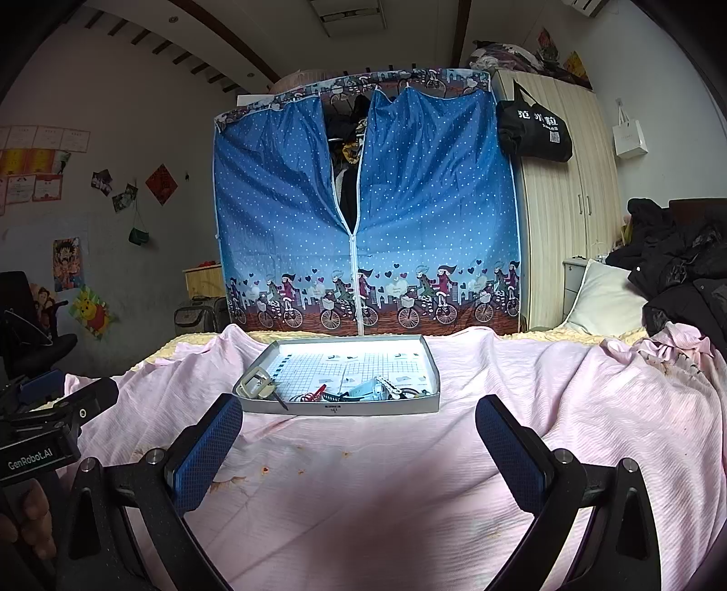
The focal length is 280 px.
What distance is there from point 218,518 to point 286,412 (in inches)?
9.20

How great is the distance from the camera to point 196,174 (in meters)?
2.371

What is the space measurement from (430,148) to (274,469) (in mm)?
1272

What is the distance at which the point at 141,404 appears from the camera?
1.190 ft

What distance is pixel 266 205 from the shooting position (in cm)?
126.9

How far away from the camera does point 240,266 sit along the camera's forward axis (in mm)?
1367

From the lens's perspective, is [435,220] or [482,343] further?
[435,220]

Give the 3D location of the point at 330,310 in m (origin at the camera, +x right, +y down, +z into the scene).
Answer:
(-0.136, -0.032, 1.317)

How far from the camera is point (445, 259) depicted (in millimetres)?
1146

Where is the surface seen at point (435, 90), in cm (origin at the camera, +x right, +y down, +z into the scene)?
(37.8, -112.2, 100.9)

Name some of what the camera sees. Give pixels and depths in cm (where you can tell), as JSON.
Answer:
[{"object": "pillow", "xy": [605, 305]}, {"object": "shallow grey tray", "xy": [430, 359], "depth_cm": 52.7}, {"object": "red clip", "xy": [316, 393], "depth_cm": 47.0}]

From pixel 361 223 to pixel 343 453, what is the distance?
1.069 meters

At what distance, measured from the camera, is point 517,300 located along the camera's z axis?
3.921ft

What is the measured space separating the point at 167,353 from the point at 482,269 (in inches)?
49.27

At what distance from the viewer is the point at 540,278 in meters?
1.154

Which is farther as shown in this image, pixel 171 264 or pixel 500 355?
pixel 171 264

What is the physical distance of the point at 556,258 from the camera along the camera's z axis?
1.105 m
